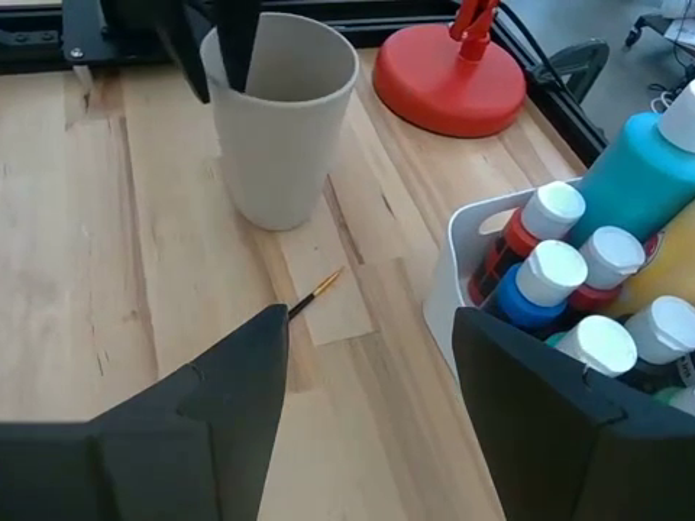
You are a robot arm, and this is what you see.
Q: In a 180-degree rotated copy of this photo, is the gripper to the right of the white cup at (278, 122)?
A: No
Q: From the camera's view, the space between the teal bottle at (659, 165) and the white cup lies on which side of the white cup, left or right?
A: Right
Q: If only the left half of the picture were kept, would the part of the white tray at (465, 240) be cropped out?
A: Yes
